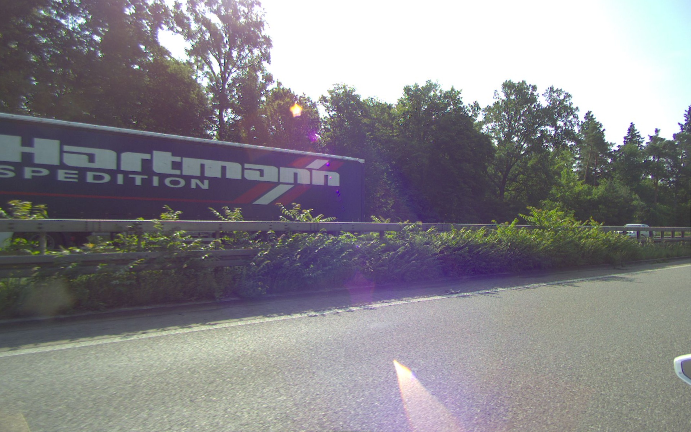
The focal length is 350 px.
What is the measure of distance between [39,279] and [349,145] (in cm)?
3896

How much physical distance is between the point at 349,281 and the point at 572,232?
9.15 meters

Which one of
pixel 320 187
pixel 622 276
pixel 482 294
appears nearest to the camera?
pixel 482 294

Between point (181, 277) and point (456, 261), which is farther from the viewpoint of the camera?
point (456, 261)

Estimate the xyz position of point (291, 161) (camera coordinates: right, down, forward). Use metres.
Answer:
(-2.32, -2.23, 14.45)

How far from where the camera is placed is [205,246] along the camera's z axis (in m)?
6.88

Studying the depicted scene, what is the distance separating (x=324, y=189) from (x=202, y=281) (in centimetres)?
974

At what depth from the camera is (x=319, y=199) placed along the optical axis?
1509 cm

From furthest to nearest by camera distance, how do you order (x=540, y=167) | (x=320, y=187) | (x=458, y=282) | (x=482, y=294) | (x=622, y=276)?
(x=540, y=167) → (x=320, y=187) → (x=622, y=276) → (x=458, y=282) → (x=482, y=294)

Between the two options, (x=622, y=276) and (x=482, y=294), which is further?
(x=622, y=276)

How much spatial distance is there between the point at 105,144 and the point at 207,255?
299 inches

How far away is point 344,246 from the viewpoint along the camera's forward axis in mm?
7938

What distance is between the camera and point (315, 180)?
591 inches

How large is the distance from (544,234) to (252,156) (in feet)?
34.4

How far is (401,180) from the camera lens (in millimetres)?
49624

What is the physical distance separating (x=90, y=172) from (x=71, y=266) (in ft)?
23.4

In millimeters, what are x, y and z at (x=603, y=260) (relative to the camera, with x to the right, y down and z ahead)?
(8942, 1421, 12403)

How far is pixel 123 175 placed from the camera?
37.5ft

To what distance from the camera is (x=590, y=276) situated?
9248 millimetres

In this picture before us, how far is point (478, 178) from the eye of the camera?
45965 mm

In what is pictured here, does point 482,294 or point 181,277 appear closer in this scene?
point 181,277

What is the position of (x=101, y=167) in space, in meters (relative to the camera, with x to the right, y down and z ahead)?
(-7.74, -1.53, 11.10)

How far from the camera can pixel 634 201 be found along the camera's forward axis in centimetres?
6950
